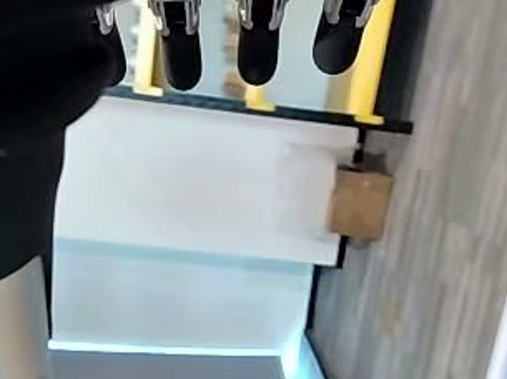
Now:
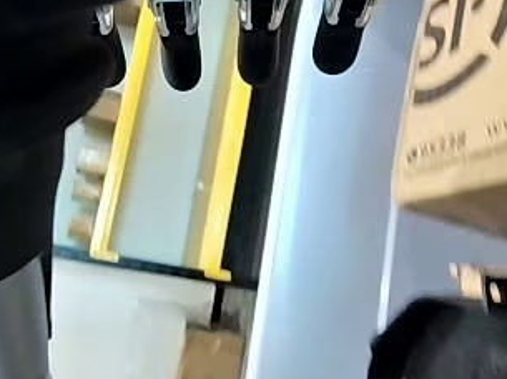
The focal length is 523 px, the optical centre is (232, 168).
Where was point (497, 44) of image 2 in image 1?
out of view
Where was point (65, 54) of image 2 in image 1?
on the gripper
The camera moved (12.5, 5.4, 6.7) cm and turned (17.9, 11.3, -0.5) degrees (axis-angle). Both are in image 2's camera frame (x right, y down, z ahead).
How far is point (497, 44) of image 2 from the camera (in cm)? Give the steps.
In image 1: out of view, so can't triangulate
Depth by eye: about 22.0 cm
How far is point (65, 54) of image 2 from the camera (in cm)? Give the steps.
In image 1: it moves with the camera, so can't triangulate
Depth by eye: about 5.8 cm
